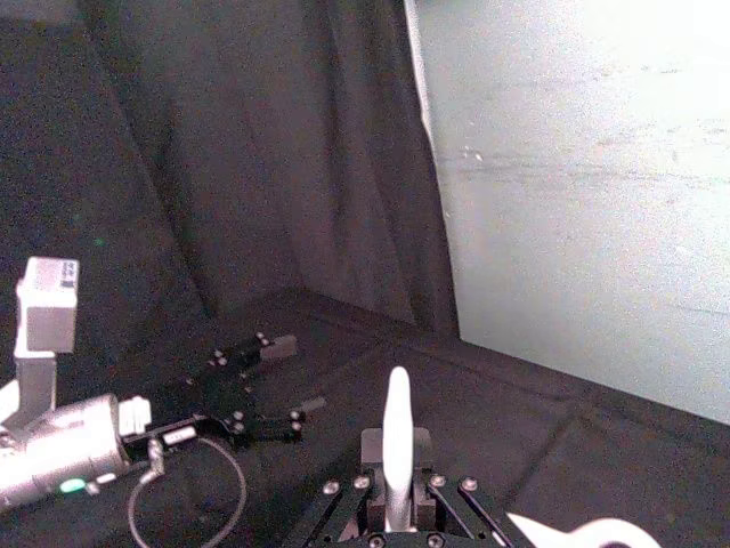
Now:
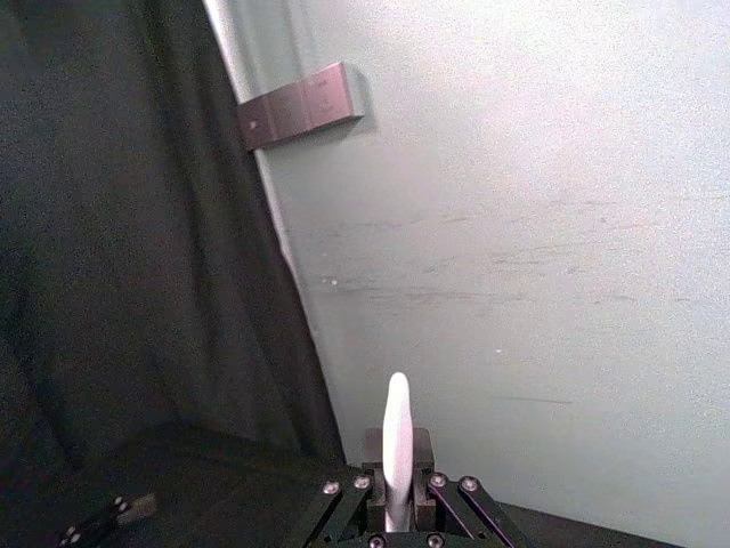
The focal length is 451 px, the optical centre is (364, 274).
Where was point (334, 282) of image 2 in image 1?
[478, 157]
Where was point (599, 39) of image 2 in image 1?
out of view
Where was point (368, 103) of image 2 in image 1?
out of view
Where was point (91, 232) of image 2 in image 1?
[229, 79]
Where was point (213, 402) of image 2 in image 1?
[337, 275]
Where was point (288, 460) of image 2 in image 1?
[419, 334]
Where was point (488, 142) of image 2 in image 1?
out of view
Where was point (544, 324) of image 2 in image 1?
out of view
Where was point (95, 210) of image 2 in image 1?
[233, 54]
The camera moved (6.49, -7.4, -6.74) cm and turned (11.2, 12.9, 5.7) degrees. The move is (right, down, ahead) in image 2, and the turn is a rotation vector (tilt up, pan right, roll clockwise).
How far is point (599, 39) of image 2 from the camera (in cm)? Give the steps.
In image 1: out of view, so can't triangulate
Depth ≈ 56.8 cm
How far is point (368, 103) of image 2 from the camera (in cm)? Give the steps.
In image 1: out of view, so can't triangulate
Depth ≈ 76.6 cm
